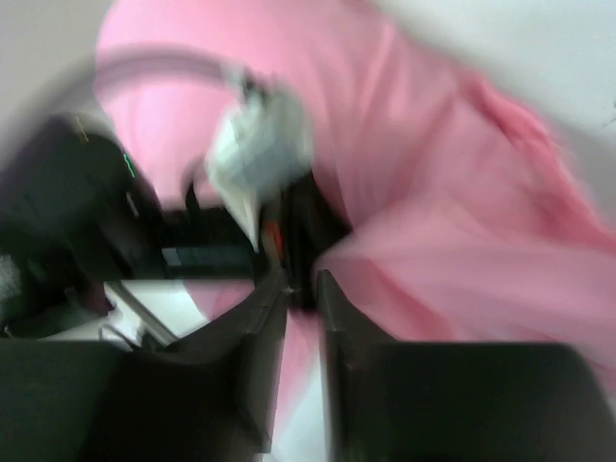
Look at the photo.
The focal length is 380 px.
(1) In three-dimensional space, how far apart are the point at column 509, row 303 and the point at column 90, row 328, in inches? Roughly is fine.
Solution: Straight-line distance, the point at column 509, row 303 to the point at column 90, row 328: 11 in.
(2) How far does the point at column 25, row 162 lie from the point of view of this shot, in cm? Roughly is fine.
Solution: The depth of the point at column 25, row 162 is 19 cm.
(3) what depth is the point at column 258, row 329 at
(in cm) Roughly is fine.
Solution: From where the picture was taken, the point at column 258, row 329 is about 9 cm away.
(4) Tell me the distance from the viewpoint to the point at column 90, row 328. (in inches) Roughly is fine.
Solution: Relative to the camera, the point at column 90, row 328 sits at a depth of 9 in.
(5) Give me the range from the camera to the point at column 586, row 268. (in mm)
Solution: The camera is separated from the point at column 586, row 268 by 254 mm.
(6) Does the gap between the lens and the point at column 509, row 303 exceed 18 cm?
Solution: Yes
